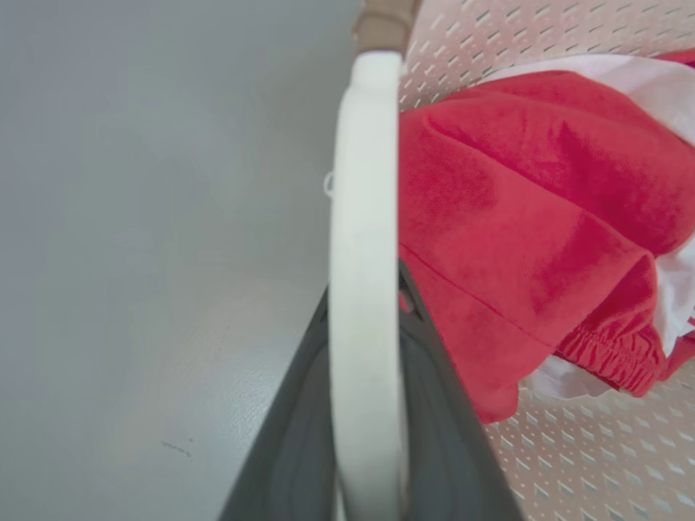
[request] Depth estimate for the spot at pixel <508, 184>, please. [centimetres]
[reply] 12.3
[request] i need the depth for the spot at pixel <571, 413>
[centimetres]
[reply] 19.7
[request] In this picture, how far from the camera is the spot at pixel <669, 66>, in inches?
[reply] 5.5
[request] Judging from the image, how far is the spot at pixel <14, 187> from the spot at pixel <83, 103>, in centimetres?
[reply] 7.0
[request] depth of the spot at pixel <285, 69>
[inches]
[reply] 8.2
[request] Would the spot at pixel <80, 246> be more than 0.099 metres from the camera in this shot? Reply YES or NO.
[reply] YES
